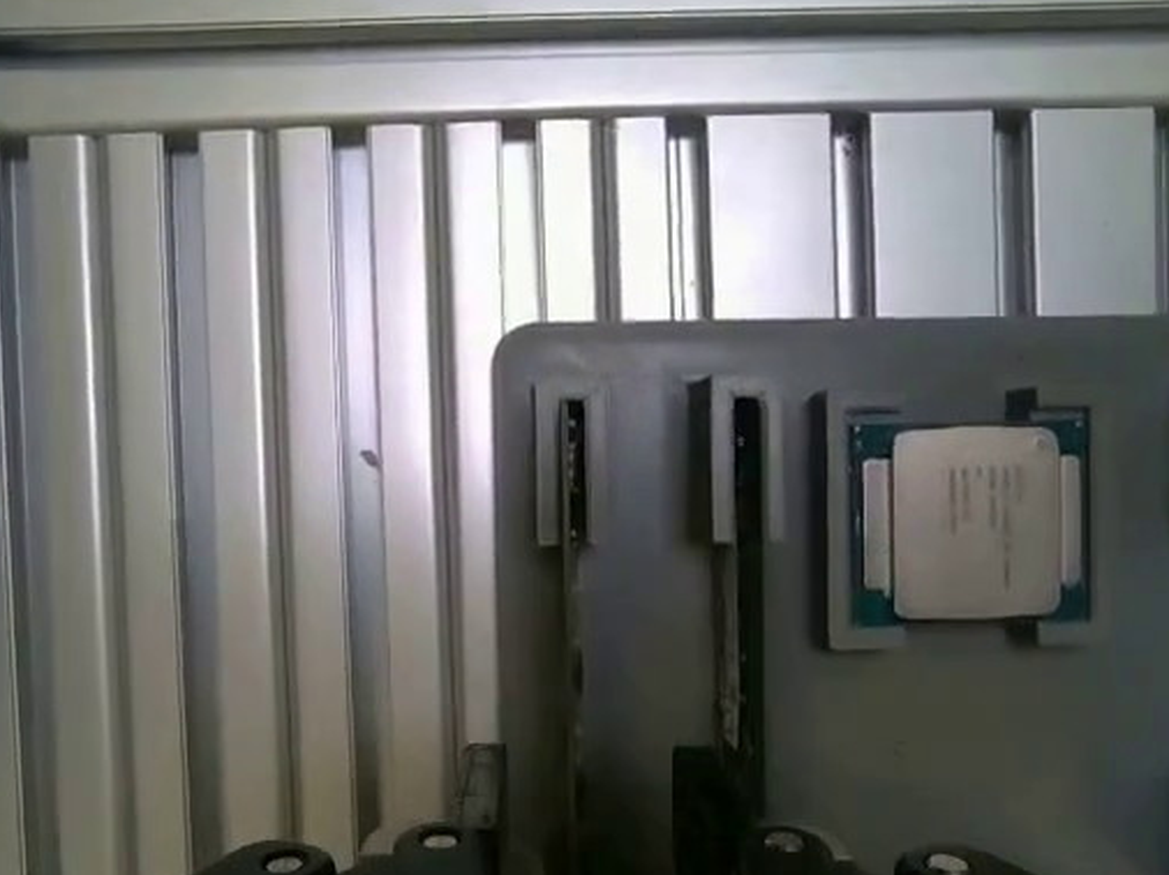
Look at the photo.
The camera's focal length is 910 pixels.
How far should the jaws open to grab the square silver processor @ (978, 492), in cm? A rough figure will do.
approximately 4 centimeters
